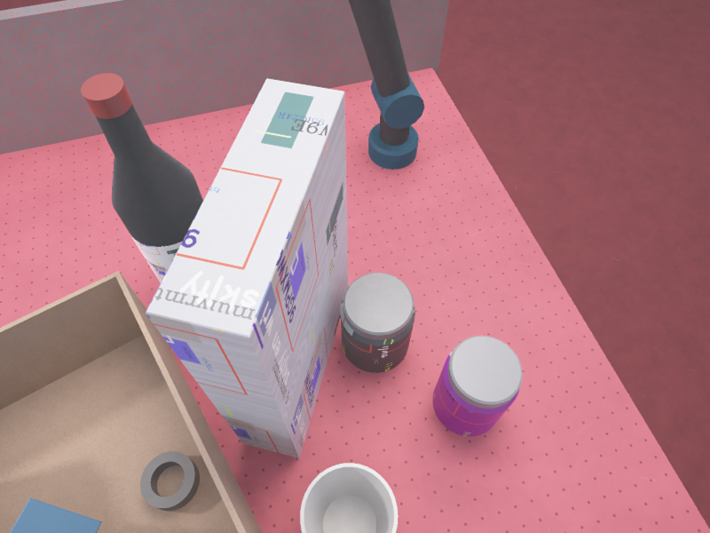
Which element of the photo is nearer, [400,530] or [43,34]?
[400,530]

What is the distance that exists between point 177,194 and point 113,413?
10.16 inches

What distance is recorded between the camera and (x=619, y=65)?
1.957 m

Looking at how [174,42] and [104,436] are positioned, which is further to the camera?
[174,42]

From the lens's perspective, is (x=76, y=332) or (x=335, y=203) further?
(x=76, y=332)

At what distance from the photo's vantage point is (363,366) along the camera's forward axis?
559mm

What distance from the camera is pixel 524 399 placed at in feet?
1.834

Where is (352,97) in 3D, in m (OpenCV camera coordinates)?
(-0.004, -0.268, 0.818)

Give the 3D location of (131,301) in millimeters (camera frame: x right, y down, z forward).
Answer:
(-210, 33, 486)

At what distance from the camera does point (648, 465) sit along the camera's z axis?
1.717ft

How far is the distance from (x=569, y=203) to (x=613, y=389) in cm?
115.0

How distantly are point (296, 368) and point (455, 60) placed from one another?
5.998ft

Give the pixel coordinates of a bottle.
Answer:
[143, 176]

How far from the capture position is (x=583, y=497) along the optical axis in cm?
50.7

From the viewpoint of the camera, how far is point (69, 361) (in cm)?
55.6

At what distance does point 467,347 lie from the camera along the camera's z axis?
47.7 cm

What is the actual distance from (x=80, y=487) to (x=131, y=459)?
5.2 cm

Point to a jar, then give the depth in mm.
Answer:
(376,322), 497 mm

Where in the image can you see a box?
(265,268)

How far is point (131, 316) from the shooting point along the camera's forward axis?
0.560 metres
